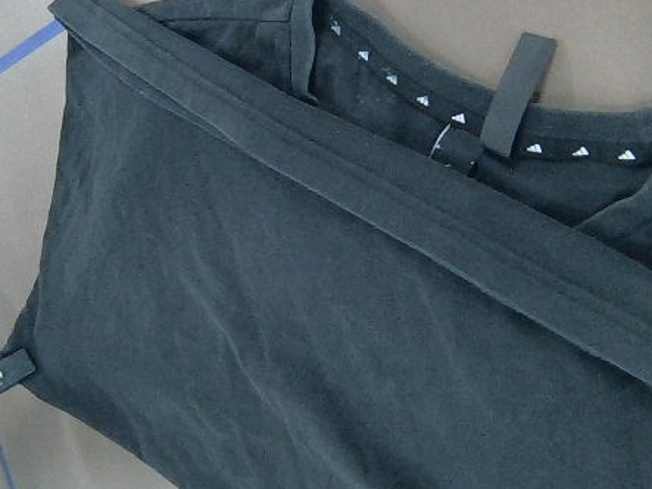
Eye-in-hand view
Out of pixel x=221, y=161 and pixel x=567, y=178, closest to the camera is pixel x=567, y=178.
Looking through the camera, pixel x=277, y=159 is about 38.2 cm away.
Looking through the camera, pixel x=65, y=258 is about 49.9 cm away.
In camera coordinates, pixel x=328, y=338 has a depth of 39.3 cm.
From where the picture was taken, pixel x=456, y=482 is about 37.1 cm away.
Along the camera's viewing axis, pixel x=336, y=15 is 34.2 cm out.
